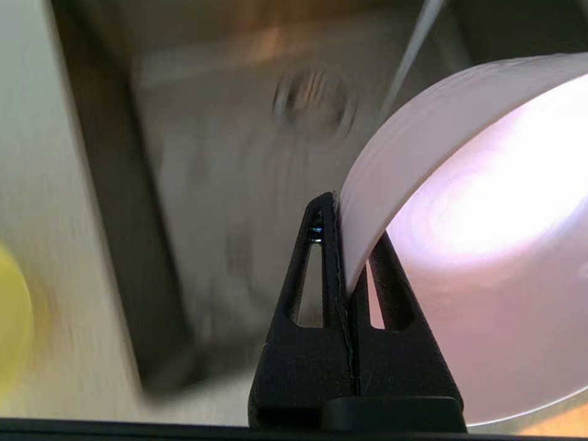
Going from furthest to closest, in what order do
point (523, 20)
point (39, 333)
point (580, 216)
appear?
point (523, 20) → point (39, 333) → point (580, 216)

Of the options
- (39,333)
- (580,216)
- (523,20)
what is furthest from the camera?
(523,20)

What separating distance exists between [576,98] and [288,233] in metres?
0.385

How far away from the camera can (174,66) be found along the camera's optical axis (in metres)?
0.497

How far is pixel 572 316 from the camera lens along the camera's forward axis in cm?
16.2

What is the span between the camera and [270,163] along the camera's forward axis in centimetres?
51.0

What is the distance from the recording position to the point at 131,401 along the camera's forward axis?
0.272 m

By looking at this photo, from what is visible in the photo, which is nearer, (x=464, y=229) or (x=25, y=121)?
(x=464, y=229)

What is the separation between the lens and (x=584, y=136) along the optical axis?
0.140m

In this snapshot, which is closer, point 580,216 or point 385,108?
point 580,216

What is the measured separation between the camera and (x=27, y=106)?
0.953 ft

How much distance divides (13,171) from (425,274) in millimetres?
284

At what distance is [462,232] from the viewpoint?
166mm

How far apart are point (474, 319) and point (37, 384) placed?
27.9cm

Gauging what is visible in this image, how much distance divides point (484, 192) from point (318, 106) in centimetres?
40.3

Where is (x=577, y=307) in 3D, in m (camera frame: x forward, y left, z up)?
(0.162, -0.118, -0.036)

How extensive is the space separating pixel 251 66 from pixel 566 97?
443mm

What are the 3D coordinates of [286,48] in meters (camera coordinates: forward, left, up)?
(0.525, 0.009, 0.226)

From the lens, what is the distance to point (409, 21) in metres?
0.574

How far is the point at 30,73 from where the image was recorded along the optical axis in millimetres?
295

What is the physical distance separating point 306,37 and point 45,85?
13.41 inches

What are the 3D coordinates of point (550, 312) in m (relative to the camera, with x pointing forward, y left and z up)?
(0.165, -0.108, -0.039)

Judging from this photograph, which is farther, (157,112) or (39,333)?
(157,112)
